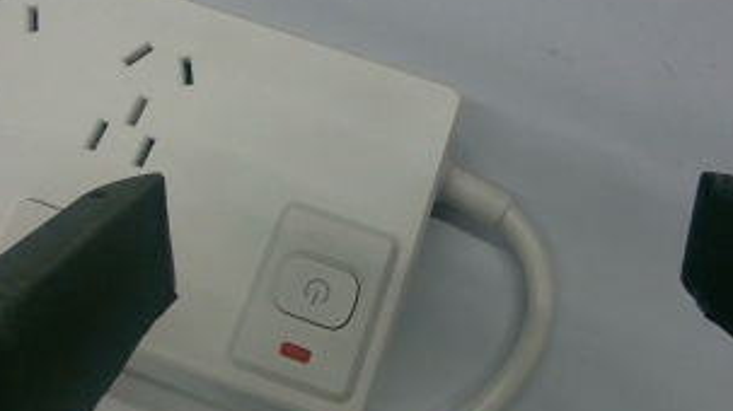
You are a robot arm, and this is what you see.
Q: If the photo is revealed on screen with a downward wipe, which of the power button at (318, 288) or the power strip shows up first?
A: The power strip.
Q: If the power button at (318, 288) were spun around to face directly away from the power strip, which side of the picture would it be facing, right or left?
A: Right.
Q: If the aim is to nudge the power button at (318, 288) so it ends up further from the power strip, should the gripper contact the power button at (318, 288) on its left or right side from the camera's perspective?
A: Left.
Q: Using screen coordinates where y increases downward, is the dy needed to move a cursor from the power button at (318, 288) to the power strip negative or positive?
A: Negative.
